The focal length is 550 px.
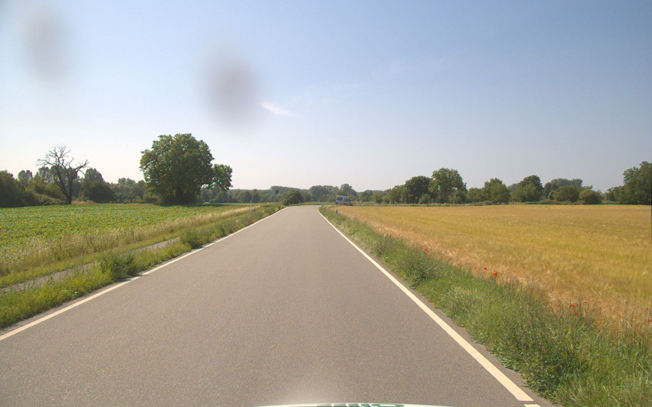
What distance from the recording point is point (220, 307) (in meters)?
8.02

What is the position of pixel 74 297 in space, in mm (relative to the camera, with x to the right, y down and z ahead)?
(-4197, 1524, 8956)

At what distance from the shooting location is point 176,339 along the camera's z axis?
6.24 meters

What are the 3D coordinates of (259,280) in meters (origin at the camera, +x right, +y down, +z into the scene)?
(-1.40, 1.50, 10.73)

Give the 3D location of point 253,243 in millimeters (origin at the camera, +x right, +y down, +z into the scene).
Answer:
(-2919, 1558, 20547)

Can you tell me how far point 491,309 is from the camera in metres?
6.54

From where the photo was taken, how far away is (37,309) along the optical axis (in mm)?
7845

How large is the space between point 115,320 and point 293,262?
22.7 ft

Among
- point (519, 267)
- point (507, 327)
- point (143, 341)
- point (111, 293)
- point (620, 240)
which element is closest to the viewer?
point (507, 327)

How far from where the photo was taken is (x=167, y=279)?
36.7 feet

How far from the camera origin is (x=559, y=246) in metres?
24.0

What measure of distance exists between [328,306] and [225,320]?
1.68m

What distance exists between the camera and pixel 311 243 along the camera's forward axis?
67.8ft

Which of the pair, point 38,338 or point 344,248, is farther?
point 344,248

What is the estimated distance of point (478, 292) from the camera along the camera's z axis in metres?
7.87

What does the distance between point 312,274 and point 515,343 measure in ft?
21.8

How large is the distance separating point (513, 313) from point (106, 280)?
7.94 meters

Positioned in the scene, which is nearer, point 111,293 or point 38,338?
point 38,338

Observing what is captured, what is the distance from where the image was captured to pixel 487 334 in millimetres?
6312

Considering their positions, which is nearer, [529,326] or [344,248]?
[529,326]

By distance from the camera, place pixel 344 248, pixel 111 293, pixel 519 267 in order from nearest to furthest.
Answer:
pixel 111 293
pixel 519 267
pixel 344 248

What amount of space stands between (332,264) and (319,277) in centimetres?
242

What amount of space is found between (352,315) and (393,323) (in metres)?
0.68
